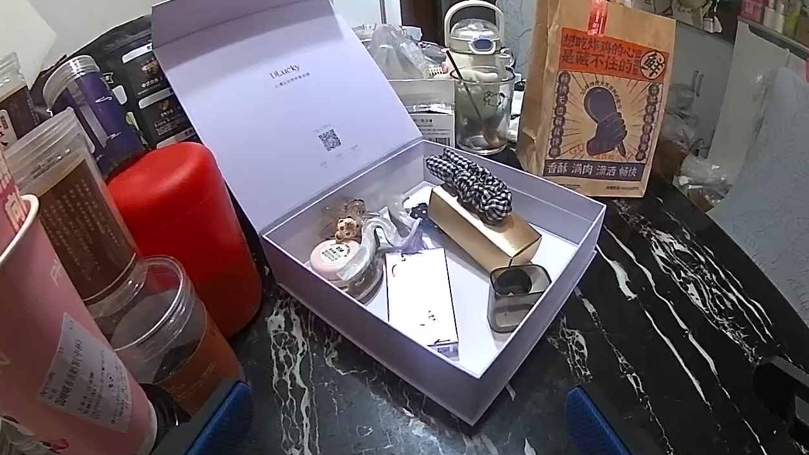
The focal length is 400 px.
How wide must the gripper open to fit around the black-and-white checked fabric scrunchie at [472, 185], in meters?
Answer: ~0.036 m
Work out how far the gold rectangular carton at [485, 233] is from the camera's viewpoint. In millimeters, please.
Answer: ~328 mm
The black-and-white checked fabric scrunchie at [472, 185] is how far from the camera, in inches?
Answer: ~12.8 in
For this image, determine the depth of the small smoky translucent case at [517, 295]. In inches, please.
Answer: ~12.1 in
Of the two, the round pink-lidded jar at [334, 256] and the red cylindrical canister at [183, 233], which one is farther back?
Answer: the round pink-lidded jar
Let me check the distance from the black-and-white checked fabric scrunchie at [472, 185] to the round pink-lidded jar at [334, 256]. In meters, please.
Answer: ~0.135 m
